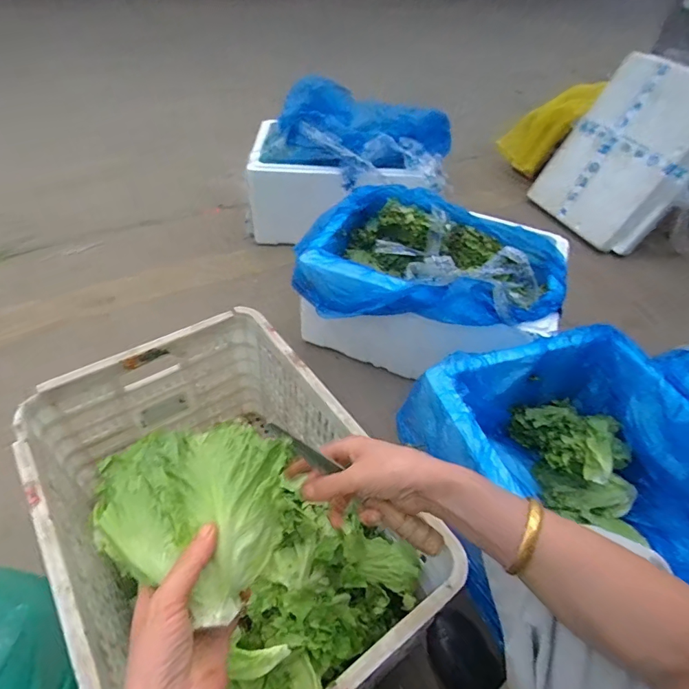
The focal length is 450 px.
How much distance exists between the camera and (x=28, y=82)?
82.19 inches

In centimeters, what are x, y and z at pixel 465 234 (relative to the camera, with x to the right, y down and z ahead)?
(32.1, -29.0, 117.9)

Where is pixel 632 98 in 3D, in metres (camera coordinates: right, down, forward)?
(1.077, -0.918, 1.664)

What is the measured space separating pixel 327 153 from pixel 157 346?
939 millimetres

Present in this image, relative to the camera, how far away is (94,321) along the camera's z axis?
120.9 centimetres

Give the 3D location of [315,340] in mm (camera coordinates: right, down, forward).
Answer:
(-81, -13, 1269)

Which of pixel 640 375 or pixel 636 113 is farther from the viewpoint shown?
pixel 636 113

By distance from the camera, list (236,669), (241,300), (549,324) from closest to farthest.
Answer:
(236,669) → (549,324) → (241,300)

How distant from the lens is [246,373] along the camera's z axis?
3.316 ft

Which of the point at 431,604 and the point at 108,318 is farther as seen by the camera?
the point at 108,318

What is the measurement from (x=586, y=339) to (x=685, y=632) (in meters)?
0.699

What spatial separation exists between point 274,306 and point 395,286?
1.617 feet

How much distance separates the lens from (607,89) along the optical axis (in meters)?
1.814

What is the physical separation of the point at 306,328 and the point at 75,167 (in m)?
1.605

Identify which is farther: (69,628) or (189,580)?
(69,628)

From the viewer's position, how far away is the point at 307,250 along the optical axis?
113.2cm

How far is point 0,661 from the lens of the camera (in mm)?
522

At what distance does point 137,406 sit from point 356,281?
54.3 cm

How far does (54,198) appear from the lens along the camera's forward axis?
201.6 centimetres

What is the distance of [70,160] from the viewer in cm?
207.7

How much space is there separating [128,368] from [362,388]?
23.23 inches

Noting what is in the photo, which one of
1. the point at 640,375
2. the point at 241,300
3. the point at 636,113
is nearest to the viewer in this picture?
the point at 640,375

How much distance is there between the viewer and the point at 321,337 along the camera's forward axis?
49.69 inches
